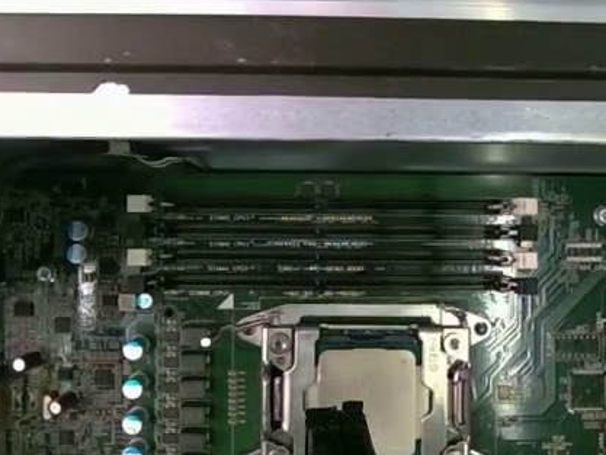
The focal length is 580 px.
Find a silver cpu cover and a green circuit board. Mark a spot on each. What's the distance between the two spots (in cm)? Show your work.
Silver cpu cover: pixel (397, 359), depth ~ 22.5 cm
Green circuit board: pixel (582, 361), depth ~ 23.6 cm
Offset across the image ~ 7.8 cm
Depth offset = 23.6 - 22.5 = 1.1 cm
Distance = sqrt(offset across the image**2 + depth offset**2) = sqrt(7.8**2 + 1.1**2) = 7.9 cm
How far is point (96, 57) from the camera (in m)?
0.085
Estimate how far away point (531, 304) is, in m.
0.236
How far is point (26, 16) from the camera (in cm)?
8.4
